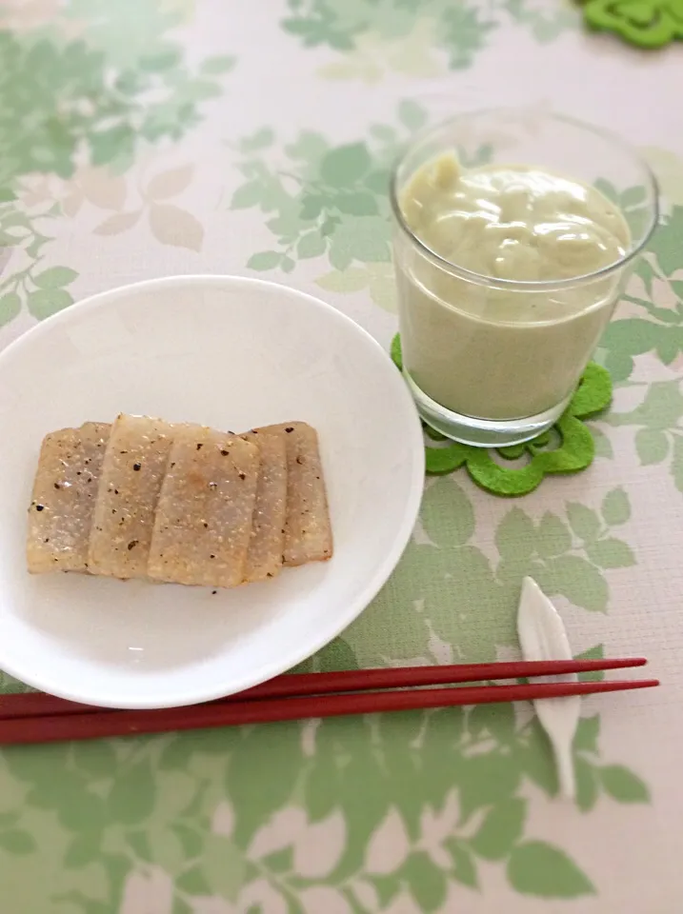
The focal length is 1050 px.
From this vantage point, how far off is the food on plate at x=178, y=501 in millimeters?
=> 338 mm
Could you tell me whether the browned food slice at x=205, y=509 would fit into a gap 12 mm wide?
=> no
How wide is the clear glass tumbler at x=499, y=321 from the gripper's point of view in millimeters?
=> 77 mm
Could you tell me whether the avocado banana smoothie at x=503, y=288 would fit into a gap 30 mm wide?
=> no
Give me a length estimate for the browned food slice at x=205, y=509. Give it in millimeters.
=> 49 mm
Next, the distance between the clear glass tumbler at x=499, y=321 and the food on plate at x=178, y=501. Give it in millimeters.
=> 118 mm
